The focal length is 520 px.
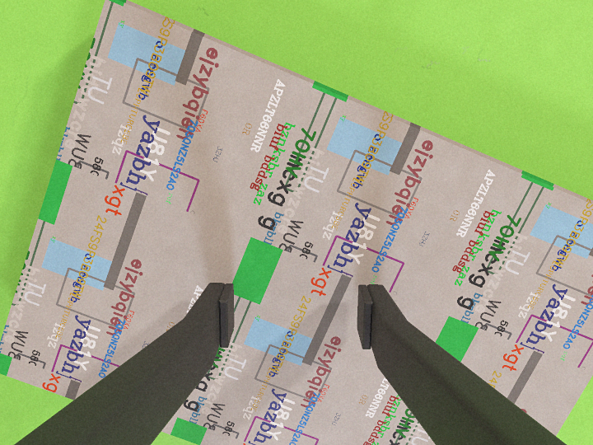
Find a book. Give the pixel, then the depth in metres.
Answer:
(295, 243), 0.154 metres

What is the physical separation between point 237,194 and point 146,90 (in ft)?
0.125

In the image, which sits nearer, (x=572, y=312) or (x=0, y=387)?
(x=572, y=312)

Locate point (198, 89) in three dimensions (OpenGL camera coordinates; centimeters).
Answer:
(-2.7, 3.7, -14.4)

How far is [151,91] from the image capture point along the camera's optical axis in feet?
0.472

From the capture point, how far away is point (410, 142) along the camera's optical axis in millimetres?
147

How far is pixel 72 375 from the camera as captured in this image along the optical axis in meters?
0.164

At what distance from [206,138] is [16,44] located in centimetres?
6.8

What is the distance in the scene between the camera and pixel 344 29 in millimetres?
158

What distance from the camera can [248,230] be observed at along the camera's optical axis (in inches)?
6.02

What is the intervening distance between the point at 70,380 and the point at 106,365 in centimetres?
1.3

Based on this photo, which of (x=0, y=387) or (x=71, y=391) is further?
(x=0, y=387)

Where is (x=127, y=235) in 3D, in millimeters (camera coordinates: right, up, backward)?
(-50, -4, -153)

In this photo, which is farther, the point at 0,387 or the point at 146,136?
the point at 0,387

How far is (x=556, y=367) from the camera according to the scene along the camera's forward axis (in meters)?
0.163

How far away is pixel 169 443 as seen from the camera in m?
0.191

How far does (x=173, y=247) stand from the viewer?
0.154 metres
